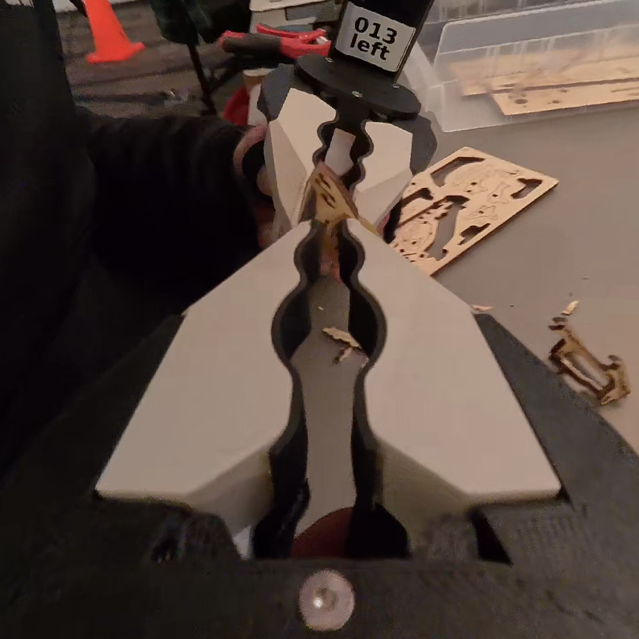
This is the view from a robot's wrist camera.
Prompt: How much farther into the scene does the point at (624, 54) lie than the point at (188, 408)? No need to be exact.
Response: 31 cm

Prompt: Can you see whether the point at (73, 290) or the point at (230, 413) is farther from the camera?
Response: The point at (73, 290)

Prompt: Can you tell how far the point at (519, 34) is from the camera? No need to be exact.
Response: 37 cm

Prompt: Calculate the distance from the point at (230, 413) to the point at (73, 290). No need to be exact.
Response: 19 cm

